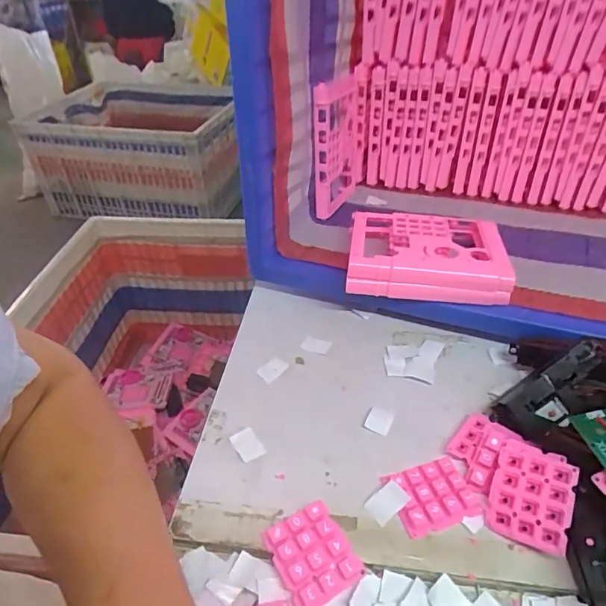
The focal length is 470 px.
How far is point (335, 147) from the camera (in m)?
0.633
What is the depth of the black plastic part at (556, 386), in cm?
38.8
